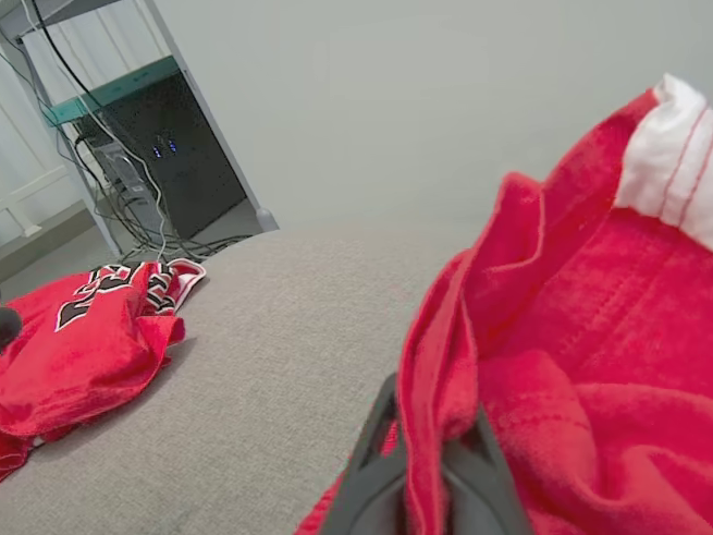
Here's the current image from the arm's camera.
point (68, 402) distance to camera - 34 cm
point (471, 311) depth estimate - 11 cm
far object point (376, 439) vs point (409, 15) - Point (409, 15)
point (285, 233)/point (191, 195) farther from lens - Point (191, 195)
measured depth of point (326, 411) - 28 cm
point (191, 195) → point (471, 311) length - 190 cm
